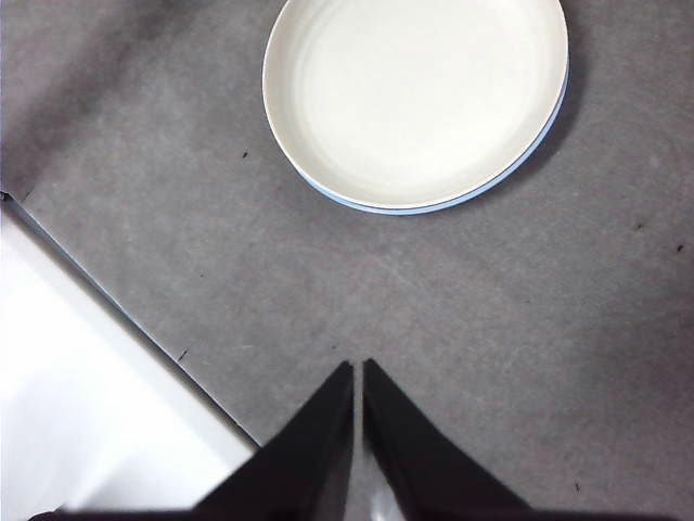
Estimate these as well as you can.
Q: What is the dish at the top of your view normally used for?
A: Holding or serving food
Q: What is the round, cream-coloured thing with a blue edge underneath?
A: It is a shallow dish, like a plate or bowl.
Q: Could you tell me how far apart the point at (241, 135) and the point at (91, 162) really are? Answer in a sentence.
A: Going straight from the point at (241, 135) to the point at (91, 162) covers 142 millimeters.
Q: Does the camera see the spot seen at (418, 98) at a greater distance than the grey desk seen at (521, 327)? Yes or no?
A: Yes.
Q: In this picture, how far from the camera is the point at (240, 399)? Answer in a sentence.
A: The point at (240, 399) has a depth from the camera of 336 millimeters.
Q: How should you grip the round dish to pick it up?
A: Gently, by its rim
